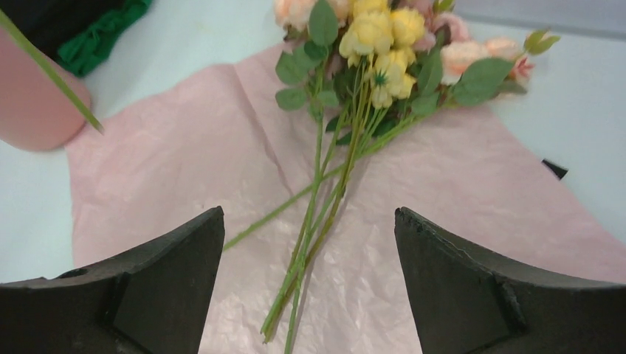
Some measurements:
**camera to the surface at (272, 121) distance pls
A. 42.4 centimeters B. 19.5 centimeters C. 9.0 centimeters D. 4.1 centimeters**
A.

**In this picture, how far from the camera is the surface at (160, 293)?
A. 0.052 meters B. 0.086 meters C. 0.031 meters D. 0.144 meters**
B.

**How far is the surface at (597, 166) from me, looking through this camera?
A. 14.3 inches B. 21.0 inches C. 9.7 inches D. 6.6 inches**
A.

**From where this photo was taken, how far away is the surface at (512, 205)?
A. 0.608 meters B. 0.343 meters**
B.

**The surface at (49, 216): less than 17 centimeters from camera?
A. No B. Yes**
A.

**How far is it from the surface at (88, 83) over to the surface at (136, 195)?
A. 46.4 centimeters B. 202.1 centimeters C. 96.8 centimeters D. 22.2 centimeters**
D.

